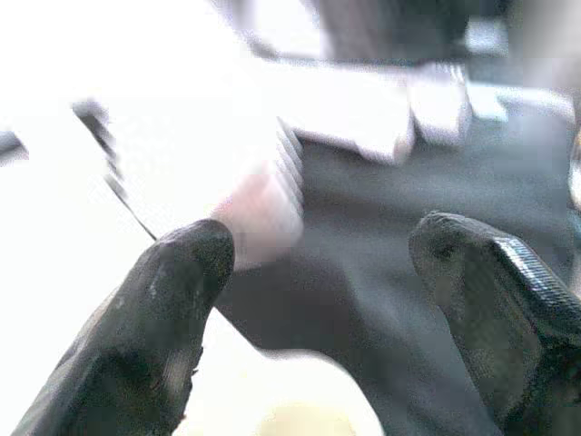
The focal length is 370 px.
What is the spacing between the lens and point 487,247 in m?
0.070

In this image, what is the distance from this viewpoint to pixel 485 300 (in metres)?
0.070

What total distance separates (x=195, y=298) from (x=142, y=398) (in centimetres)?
2.2

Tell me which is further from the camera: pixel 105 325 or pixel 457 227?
pixel 457 227

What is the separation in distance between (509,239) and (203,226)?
6.9 centimetres

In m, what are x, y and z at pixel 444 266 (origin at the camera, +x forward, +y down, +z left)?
(0.086, 0.011, -0.035)

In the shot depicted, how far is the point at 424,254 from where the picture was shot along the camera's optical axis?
0.320ft

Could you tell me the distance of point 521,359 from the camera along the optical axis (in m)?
0.061

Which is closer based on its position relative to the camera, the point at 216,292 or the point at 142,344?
the point at 142,344

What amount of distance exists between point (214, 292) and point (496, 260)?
6.3 centimetres

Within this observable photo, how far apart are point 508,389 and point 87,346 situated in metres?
0.071

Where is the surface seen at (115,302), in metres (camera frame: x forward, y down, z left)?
(0.063, 0.014, 0.030)

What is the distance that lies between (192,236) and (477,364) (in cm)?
6.6

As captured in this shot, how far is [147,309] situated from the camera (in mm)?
62

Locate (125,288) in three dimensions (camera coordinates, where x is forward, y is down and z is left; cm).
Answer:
(6.5, 1.2, 3.0)

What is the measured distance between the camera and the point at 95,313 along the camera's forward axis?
0.064 m

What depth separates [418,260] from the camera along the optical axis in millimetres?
102

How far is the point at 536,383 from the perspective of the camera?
0.059 m

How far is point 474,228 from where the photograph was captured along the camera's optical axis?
7.9 cm

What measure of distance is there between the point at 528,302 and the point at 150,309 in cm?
6.3
